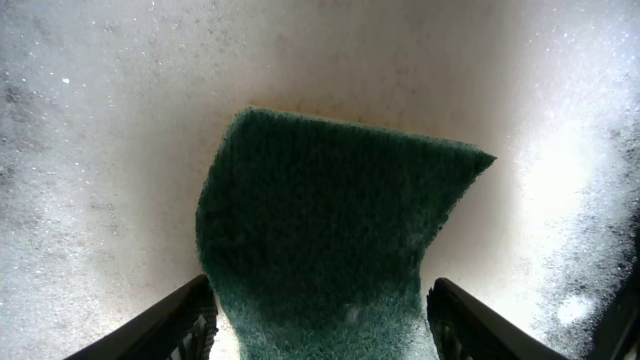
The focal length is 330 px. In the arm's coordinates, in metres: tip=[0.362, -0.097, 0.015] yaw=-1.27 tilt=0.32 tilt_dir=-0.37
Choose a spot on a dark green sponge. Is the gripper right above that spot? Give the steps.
Dark green sponge: at (330, 230)
Going straight down, the gripper lands at: (319, 295)
Offset right in the image ≈ 0.001 m
Offset up in the image ≈ 0.023 m
Image right, in the arm's axes = (cos(yaw), sin(yaw)) = (cos(-1.27), sin(-1.27)) = (0.296, -0.955)
Image up, in the arm's axes = (-sin(yaw), cos(yaw)) = (0.955, 0.296)
Move = offset right * image right + offset up * image up = 0.001 * (0.296, -0.955) + 0.023 * (0.955, 0.296) = (0.022, 0.006) m
New position = tip + move = (0.362, -0.097) + (0.022, 0.006) = (0.384, -0.091) m
Distance to move = sqrt(0.022^2 + 0.006^2) = 0.023 m
Lined up (within 0.02 m)? 0.023 >= 0.02, so no
